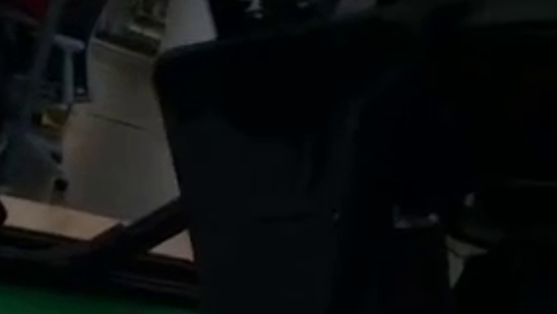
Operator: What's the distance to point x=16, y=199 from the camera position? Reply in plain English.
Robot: Approximately 56.4cm.
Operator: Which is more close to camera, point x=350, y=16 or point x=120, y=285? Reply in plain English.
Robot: Looks like point x=350, y=16.
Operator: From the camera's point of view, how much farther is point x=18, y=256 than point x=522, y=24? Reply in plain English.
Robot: Depth difference is 30.2cm.
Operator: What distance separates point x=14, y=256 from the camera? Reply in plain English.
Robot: The depth is 45.9cm.
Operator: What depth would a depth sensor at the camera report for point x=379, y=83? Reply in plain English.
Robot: About 13.5cm.
